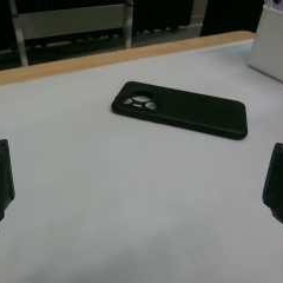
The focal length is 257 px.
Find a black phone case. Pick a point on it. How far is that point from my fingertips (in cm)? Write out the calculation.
Where the fingertips would meet: at (135, 158), depth: about 11.4 cm
Black phone case: at (181, 110), depth: about 31.7 cm
Forward = object depth - fingertip depth = 31.7 - 11.4 = 20.3 cm
Right of the fingertips: about 7.3 cm
Down from the fingertips: about -4.7 cm
Straight-line distance = sqrt(forward^2 + right^2 + down^2) = sqrt(20.3^2 + 7.3^2 + (-4.7)^2) = 22.1 cm
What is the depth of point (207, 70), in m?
0.431
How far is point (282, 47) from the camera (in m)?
0.382
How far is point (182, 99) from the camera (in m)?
0.336
